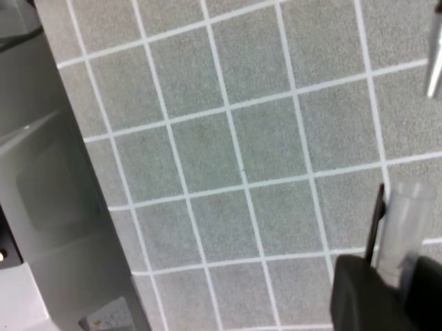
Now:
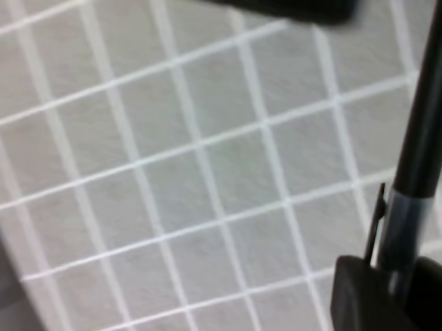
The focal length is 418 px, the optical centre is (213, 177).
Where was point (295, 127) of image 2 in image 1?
[407, 83]
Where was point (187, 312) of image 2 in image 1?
[261, 262]
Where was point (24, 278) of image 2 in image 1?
[107, 209]
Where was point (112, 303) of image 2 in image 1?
[188, 244]
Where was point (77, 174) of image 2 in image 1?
[169, 113]
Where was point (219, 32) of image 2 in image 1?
out of view
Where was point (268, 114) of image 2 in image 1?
[379, 65]
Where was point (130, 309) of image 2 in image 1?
[204, 251]
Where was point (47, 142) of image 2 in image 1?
[144, 78]
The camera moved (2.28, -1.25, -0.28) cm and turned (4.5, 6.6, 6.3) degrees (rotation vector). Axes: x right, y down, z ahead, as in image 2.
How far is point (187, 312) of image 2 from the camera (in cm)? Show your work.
In image 1: (261, 262)
Lens distortion: small
Without the rotation = (261, 262) rotated by (-4.5, -6.6, -6.3) degrees = (224, 293)
Parallax in x = 224 - 187 = 37 px
Pixels from centre = 224 - 213 = 11 px
Depth = (focal length * move right - pixels from centre * move ahead) / parallax = (418 * 2.28 - 11 * (-0.28)) / 37 = (953.04 - (-3.08)) / 37 = 956.12 / 37 = 25.8 cm
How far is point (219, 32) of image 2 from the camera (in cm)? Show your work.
In image 1: out of view, so can't triangulate
Estimated depth: about 22.6 cm
